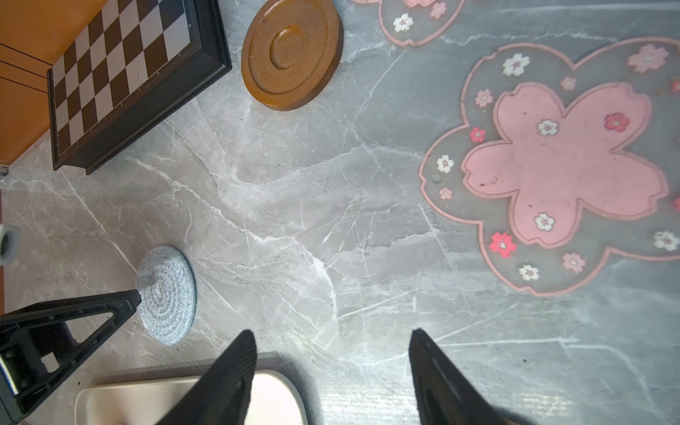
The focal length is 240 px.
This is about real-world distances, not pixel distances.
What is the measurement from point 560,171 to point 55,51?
2.063 ft

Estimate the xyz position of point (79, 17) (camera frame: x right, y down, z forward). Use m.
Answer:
(-0.345, -0.241, 0.325)

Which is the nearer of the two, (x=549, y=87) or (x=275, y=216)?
(x=549, y=87)

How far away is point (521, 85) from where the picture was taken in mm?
162

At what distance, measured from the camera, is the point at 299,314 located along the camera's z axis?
0.219 meters

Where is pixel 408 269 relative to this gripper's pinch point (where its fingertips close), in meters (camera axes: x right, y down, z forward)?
(0.060, -0.005, 0.090)

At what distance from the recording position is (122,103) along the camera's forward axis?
0.940 feet

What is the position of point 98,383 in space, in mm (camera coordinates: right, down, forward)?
(-333, 238, 341)

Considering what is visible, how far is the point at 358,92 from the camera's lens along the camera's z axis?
208mm

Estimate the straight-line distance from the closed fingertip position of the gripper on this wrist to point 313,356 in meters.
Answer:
0.140

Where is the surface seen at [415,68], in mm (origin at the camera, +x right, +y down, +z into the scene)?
(67, -103, 190)

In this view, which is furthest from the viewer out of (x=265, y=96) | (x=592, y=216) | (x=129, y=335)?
(x=129, y=335)

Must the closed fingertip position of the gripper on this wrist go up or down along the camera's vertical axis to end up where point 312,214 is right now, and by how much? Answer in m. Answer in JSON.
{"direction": "up", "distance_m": 0.043}

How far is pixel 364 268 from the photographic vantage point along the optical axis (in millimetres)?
198

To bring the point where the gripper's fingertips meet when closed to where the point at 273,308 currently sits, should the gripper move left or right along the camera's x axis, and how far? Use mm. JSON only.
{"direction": "left", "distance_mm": 56}

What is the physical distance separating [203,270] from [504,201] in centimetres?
29.4

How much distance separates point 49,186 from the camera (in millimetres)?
434

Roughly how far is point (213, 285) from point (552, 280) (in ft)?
0.968

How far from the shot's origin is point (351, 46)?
214 mm

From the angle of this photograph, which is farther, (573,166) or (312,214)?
(312,214)

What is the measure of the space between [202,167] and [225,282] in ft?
0.417

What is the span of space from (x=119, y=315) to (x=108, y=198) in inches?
9.26

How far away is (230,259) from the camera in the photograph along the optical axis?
0.838 feet

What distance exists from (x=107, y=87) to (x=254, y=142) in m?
0.222

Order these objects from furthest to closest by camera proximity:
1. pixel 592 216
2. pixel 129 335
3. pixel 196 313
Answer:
1. pixel 129 335
2. pixel 196 313
3. pixel 592 216

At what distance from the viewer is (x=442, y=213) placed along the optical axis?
17.5 cm

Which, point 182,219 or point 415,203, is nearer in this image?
point 415,203
